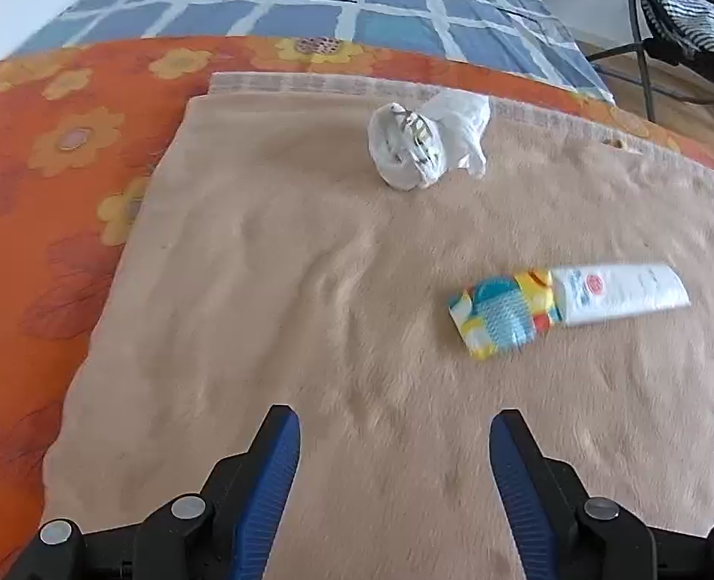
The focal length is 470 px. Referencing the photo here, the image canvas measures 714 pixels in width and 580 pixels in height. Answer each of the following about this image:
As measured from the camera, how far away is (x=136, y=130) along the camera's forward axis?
1.221 ft

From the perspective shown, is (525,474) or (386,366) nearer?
(525,474)

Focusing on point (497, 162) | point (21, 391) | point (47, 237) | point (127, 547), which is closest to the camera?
point (127, 547)

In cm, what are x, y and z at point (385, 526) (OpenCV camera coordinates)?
(1.2, 11.0, 19.6)

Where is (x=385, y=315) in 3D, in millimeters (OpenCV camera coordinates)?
(16, 14, 263)

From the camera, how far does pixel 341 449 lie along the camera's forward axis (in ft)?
0.713

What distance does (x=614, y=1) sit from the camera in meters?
1.340

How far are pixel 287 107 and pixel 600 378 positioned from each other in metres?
0.317

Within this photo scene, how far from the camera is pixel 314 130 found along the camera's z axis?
35.5 cm

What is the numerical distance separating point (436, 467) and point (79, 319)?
230mm

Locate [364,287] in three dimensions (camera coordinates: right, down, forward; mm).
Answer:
(4, -1, 273)

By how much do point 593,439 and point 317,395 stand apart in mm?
156

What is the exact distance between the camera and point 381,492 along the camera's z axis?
0.676ft

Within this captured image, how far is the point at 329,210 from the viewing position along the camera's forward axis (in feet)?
1.010

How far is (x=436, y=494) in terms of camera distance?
0.207 meters

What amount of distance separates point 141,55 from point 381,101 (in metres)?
0.315

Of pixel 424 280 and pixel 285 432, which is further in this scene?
pixel 424 280

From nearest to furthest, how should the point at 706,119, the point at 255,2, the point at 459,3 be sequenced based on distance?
the point at 255,2 < the point at 459,3 < the point at 706,119

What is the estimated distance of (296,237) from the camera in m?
0.292

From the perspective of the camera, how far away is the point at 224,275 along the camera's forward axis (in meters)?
0.272

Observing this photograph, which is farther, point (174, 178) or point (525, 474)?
point (174, 178)

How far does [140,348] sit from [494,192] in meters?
0.267

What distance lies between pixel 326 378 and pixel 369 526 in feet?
0.259
